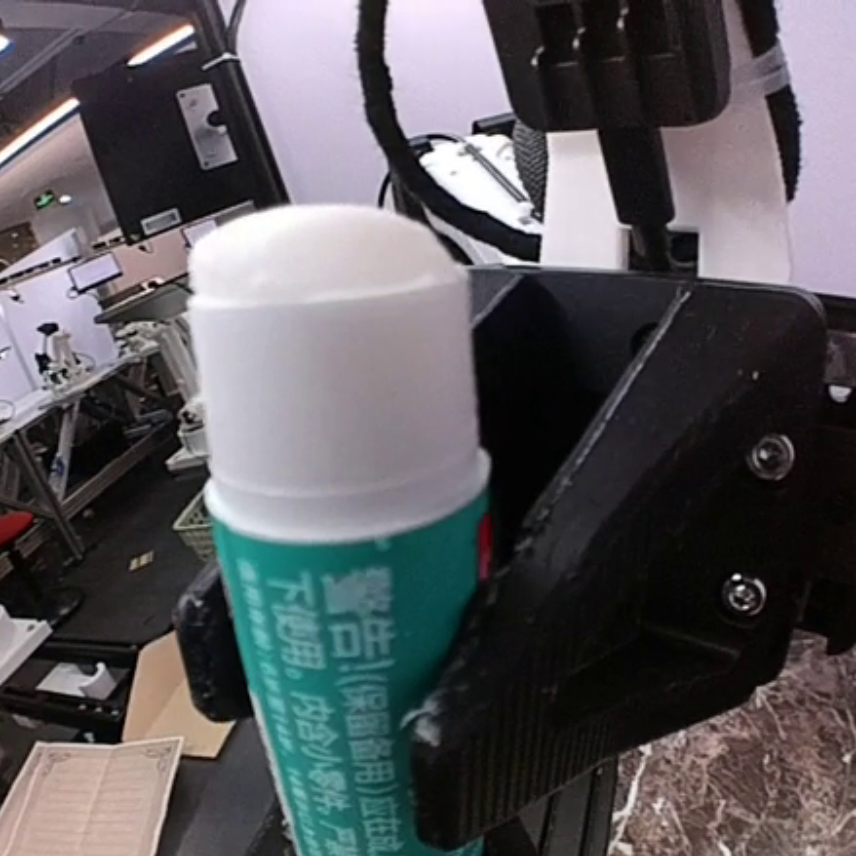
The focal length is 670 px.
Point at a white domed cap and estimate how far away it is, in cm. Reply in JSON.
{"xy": [330, 312], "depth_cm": 4.4}
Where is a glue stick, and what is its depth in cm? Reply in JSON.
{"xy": [348, 492], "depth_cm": 4.8}
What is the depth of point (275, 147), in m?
0.653
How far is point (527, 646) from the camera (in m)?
0.054
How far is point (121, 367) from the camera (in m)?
3.789
